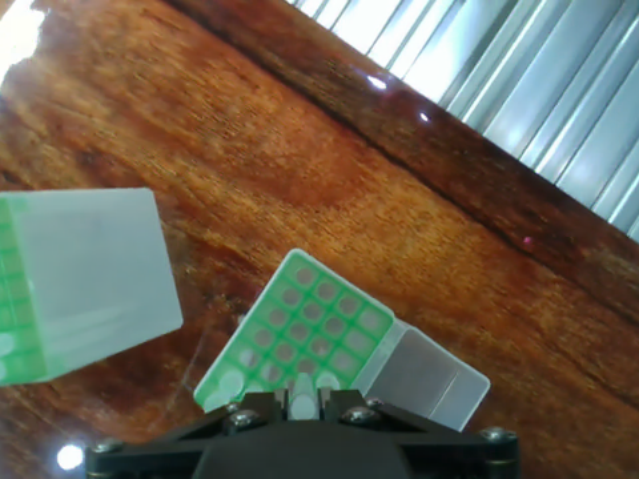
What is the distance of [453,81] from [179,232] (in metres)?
0.282

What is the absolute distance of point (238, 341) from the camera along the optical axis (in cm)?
40.7

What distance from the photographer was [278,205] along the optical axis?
539mm

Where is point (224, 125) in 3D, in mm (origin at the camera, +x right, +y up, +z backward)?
(-85, 102, -537)

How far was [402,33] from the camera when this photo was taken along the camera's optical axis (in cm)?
54.4

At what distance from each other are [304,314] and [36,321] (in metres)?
0.173

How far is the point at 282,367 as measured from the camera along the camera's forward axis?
0.404 meters

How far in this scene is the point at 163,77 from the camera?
0.535 metres

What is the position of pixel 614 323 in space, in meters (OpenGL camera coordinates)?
(0.265, -0.076, -0.546)

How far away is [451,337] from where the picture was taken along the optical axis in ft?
1.779

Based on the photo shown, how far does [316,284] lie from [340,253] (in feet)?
0.446

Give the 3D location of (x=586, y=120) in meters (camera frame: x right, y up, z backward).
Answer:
(0.242, 0.108, -0.549)

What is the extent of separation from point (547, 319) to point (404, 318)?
12.9 cm

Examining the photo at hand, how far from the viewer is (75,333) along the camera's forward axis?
1.341 feet

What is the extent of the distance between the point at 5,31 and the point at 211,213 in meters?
0.243

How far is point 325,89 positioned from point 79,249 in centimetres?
25.3

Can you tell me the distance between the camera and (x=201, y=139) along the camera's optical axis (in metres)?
0.537

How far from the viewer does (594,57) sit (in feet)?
1.803

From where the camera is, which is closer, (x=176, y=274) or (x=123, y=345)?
(x=123, y=345)

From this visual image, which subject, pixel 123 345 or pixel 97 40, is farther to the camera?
pixel 97 40
